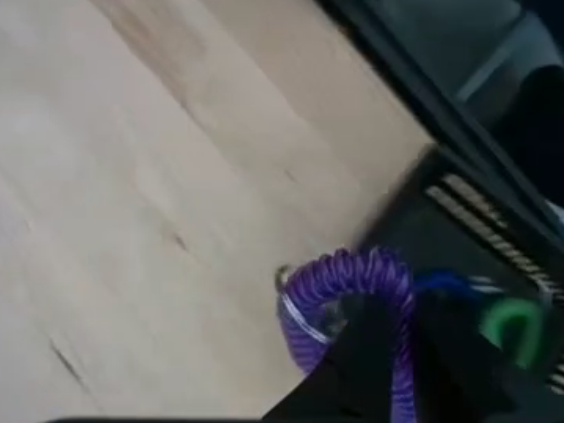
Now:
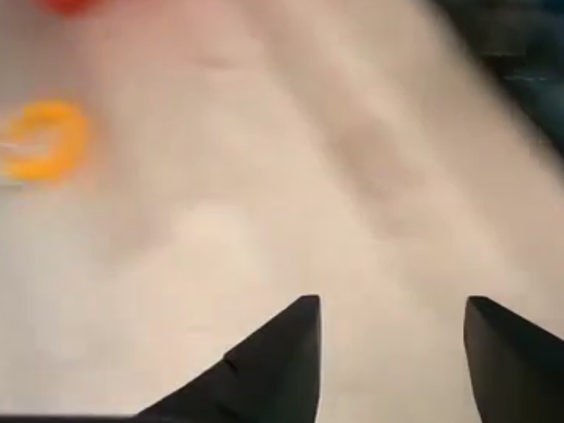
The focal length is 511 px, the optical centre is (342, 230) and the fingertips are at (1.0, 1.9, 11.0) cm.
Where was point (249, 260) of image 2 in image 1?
[61, 144]
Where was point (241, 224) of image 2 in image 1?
[41, 107]
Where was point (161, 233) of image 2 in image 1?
out of view
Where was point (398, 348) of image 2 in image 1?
[221, 207]
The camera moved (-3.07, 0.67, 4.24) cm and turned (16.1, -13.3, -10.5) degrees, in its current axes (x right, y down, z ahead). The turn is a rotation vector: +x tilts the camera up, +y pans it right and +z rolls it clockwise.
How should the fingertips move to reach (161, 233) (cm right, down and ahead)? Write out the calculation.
In image 1: out of view, so can't triangulate
Depth by eye ≈ 30.5 cm
Right of the camera = (x − centre x) × depth ÷ focal length = (161 − 342) × 30.5 ÷ 511 = -10.8 cm
Down from the camera = (y − centre y) × depth ÷ focal length = (233 − 230) × 30.5 ÷ 511 = 0.2 cm
From the fingertips = (right, down, depth) − fingertips = (-10.8, 0.2, 30.5) − (1.0, 1.9, 11.0) = (-11.8, -1.7, 19.5) cm
Between the fingers? no
